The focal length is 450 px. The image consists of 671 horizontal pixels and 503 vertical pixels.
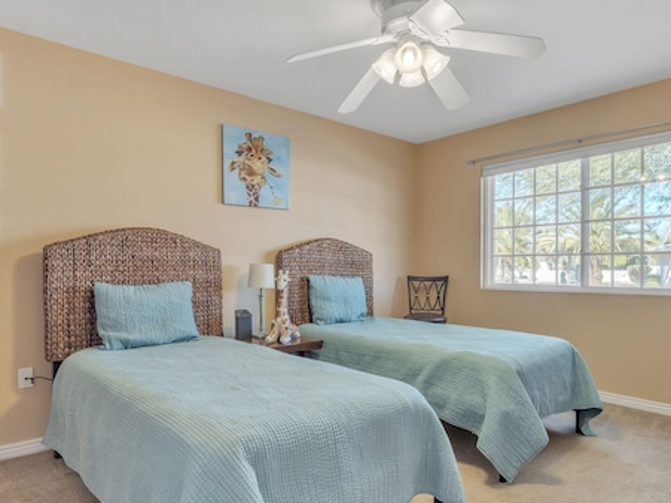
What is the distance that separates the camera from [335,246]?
4186mm

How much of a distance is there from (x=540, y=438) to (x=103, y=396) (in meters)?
2.07

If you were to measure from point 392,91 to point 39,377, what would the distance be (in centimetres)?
307

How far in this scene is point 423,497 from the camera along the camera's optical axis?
6.75 ft

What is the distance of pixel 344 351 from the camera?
10.3 feet

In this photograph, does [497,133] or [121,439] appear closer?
[121,439]

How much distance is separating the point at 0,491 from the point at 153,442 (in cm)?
139

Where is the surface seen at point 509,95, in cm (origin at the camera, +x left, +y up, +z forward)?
(-136, 121, 355)

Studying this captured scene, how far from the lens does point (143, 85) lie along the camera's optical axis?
317 cm

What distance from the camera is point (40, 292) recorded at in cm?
275

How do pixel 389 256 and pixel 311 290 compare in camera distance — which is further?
pixel 389 256

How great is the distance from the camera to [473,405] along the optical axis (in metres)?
2.31

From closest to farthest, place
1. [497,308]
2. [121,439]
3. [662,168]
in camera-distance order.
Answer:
1. [121,439]
2. [662,168]
3. [497,308]

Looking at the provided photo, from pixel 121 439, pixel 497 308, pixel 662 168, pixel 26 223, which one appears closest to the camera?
pixel 121 439

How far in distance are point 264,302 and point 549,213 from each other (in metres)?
2.58

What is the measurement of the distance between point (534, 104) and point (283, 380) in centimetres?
318

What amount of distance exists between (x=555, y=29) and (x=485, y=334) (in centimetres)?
191

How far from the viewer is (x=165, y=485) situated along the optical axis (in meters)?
1.32

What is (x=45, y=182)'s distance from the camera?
2775 millimetres

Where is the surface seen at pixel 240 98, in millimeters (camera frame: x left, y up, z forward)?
(739, 1187, 3635)

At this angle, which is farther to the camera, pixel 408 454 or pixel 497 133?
pixel 497 133

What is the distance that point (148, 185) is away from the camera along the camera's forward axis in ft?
10.4

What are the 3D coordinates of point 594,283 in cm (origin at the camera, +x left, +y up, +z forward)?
(-212, -27, 361)
